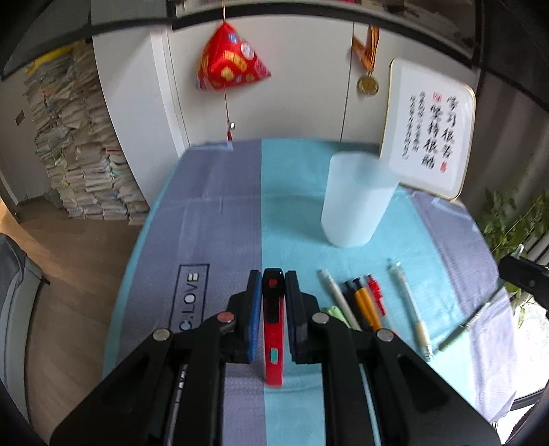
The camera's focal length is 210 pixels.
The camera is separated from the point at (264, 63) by 45.8 cm.
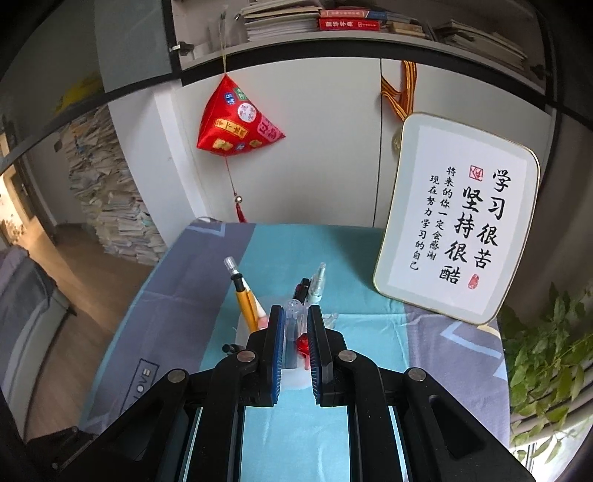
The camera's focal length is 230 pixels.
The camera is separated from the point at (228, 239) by 41.8 cm.
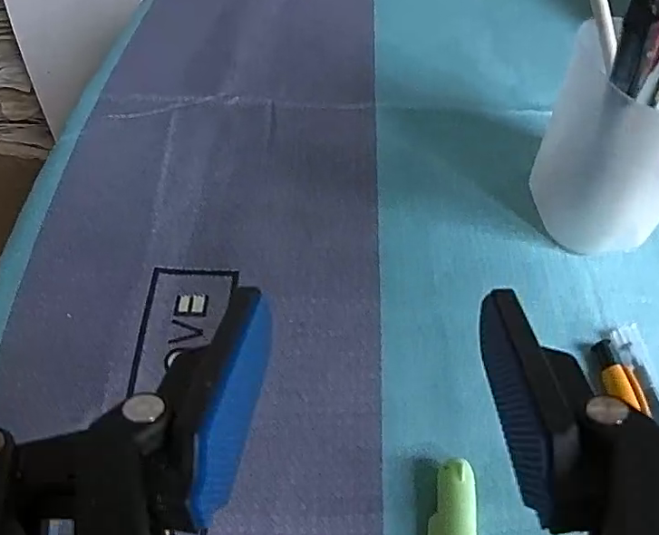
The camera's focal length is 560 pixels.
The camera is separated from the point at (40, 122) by 93.3 cm.
